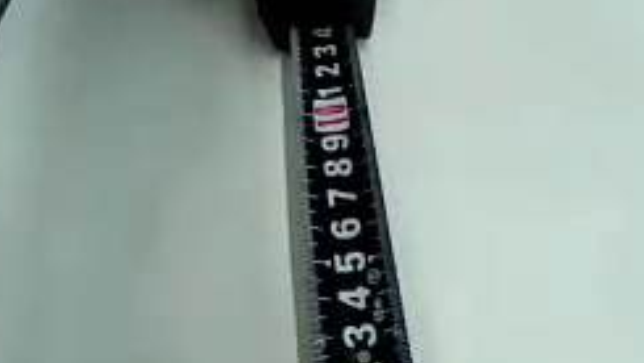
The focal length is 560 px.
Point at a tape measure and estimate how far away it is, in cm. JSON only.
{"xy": [353, 303], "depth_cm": 13.7}
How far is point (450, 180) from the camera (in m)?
0.17
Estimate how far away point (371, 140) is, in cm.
16.6
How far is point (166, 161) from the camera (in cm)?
17.8
